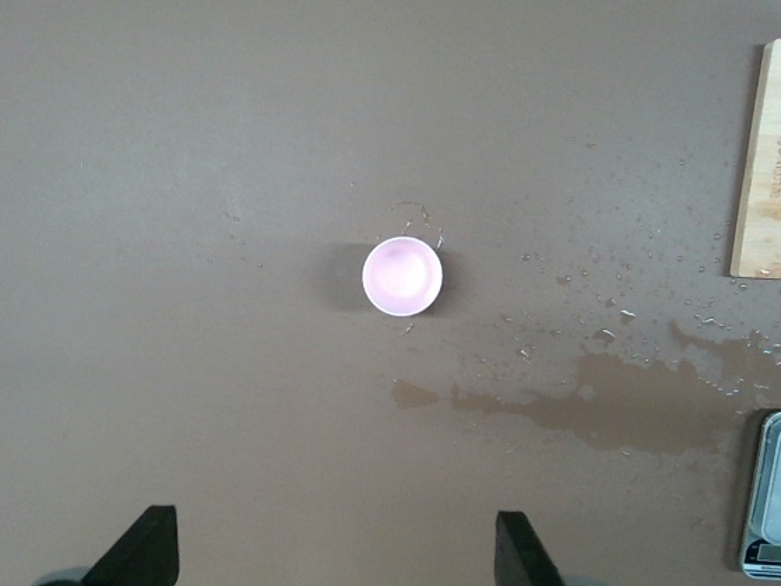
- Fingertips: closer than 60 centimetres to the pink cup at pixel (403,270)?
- yes
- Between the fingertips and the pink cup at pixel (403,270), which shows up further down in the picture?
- the fingertips
